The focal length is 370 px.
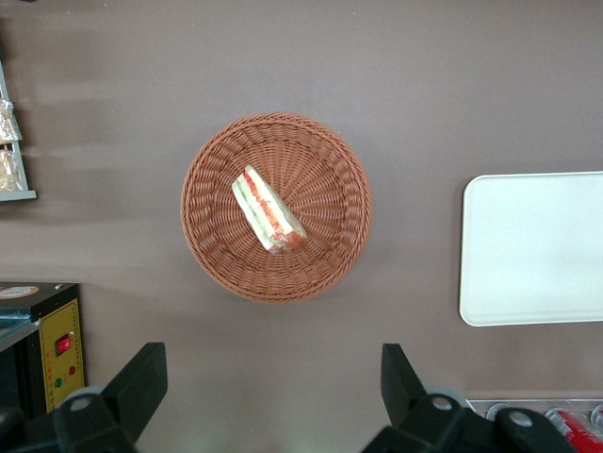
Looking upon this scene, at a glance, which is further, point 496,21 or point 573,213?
point 573,213

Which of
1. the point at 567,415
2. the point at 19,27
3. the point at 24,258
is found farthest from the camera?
the point at 567,415

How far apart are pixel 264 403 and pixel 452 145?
56.5cm

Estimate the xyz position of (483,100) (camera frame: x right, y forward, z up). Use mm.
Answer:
(294, 594, 214)

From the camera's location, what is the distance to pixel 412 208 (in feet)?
2.036

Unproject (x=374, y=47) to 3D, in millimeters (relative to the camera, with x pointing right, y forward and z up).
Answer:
(112, 578, 292)

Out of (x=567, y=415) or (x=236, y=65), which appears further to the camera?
(x=567, y=415)

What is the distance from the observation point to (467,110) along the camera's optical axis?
23.49 inches

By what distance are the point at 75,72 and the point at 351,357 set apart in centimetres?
66.4

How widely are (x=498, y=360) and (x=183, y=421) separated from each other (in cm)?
59.6

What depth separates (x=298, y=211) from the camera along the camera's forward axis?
0.602m

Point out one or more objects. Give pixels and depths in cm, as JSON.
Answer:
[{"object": "sandwich", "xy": [268, 210], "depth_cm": 51.3}, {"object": "tray", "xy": [532, 250], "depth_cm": 63.5}, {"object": "basket", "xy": [212, 245], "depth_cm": 59.6}]

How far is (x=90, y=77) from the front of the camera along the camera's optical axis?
1.899ft

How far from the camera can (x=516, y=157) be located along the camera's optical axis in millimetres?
610

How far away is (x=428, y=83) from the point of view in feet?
1.931

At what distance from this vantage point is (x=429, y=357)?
66.5cm

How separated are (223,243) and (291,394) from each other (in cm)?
30.8

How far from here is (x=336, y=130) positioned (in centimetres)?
59.8
